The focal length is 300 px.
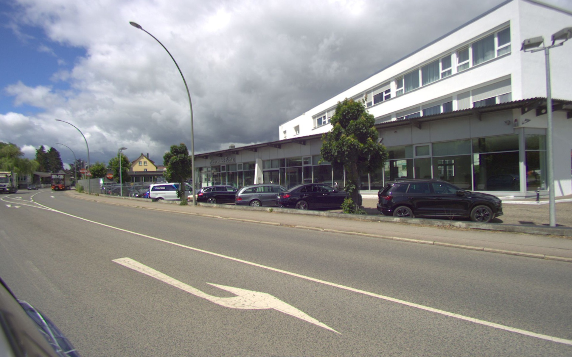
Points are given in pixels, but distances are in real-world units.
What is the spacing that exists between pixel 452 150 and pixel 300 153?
13002mm

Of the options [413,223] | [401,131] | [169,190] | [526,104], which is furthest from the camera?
[169,190]

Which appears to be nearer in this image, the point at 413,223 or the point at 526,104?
the point at 413,223

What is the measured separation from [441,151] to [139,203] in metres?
21.7

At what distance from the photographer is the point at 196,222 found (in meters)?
11.4

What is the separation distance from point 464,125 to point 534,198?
537 cm

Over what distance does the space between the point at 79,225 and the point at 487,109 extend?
21.1 metres

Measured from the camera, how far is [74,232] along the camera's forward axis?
9039mm

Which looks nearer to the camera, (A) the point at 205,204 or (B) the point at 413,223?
(B) the point at 413,223

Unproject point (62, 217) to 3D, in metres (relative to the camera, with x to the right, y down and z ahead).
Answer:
(-10.04, 1.78, 13.63)

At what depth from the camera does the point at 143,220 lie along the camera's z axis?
40.2 feet

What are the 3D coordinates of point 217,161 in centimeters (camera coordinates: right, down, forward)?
(-822, -204, 3840)

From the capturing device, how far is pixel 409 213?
11107 millimetres

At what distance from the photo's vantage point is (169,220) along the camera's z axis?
12771 mm

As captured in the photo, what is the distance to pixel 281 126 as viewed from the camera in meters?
50.2

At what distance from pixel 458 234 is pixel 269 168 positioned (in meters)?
25.3

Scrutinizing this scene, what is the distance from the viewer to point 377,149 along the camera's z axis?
41.0 ft

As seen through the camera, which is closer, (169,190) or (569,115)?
(569,115)

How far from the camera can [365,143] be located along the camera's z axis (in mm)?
12054

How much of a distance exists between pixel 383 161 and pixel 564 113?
536 inches

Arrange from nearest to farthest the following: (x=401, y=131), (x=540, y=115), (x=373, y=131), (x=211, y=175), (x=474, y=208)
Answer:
1. (x=474, y=208)
2. (x=373, y=131)
3. (x=540, y=115)
4. (x=401, y=131)
5. (x=211, y=175)

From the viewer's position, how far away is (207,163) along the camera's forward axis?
1593 inches

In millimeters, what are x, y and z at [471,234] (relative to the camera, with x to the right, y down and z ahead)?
(4877, 1433, 7651)
